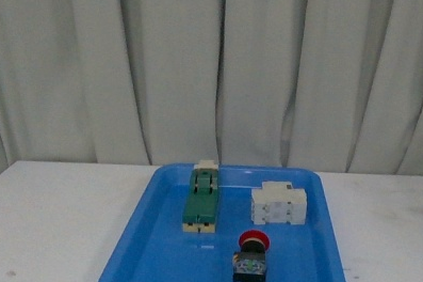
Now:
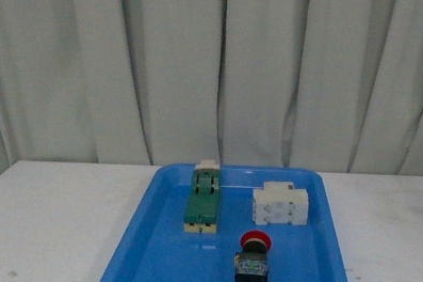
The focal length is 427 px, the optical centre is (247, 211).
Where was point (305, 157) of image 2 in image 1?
[303, 157]
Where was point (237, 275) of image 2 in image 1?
[235, 274]
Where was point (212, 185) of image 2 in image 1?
[211, 185]
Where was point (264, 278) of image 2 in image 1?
[262, 277]
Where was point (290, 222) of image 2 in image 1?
[288, 222]
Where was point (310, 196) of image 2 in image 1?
[308, 195]
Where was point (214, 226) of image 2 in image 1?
[213, 226]
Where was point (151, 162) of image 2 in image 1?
[150, 162]
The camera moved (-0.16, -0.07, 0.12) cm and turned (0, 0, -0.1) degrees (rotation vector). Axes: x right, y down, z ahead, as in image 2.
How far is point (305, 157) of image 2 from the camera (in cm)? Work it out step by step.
Same point in image 1: (303, 157)
Lens distortion: small
Corrected for the turn = (303, 157) rotated by (0, 0, 0.1) degrees = (303, 157)
Parallax in x = 303 - 305 = -2 px, too small to triangulate
Depth by eye ≈ 72.1 cm
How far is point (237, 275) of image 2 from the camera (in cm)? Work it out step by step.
Same point in image 1: (235, 274)
Lens distortion: small
Corrected for the turn = (235, 274) rotated by (0, 0, 0.1) degrees = (235, 274)
Parallax in x = 235 - 237 = -2 px, too small to triangulate
Depth by eye ≈ 46.7 cm
